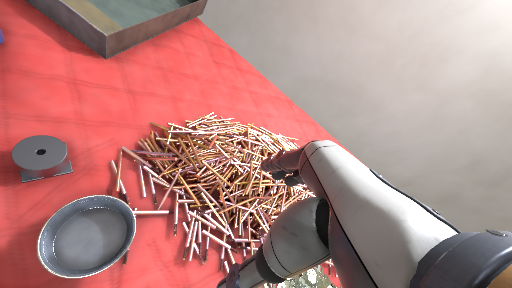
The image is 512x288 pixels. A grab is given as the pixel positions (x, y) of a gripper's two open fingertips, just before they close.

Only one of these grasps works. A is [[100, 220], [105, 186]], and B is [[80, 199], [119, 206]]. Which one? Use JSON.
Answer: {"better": "A", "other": "finger_hits_object"}

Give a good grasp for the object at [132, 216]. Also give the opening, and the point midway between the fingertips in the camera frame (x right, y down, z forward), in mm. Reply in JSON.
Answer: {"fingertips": [[66, 281], [100, 218]], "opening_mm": 90, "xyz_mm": [-272, 165, 318]}

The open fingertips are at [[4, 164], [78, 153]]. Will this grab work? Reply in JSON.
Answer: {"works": true}

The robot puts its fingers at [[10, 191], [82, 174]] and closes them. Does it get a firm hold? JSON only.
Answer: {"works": false, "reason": "slips"}

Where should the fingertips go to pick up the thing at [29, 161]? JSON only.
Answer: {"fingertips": [[6, 165], [77, 154]]}

